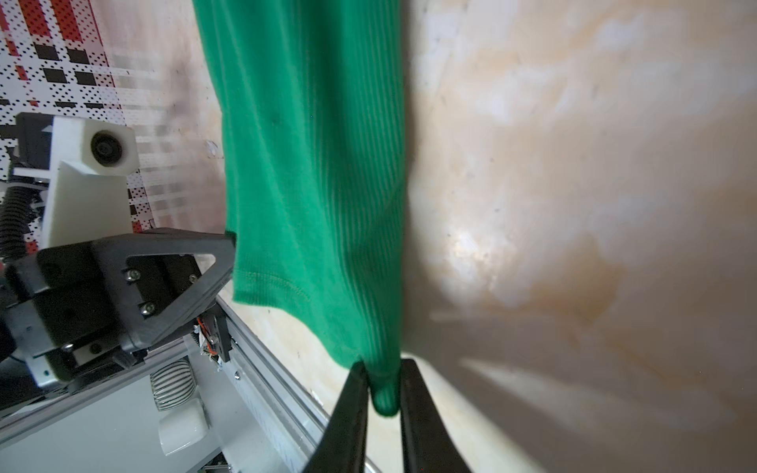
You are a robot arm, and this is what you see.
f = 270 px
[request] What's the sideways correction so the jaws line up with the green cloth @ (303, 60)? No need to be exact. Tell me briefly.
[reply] For the green cloth: 0.02 m left.
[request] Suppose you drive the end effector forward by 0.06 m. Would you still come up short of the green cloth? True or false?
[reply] False
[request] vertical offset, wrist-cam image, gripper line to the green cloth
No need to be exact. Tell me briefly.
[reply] Around 0.09 m up, I think.
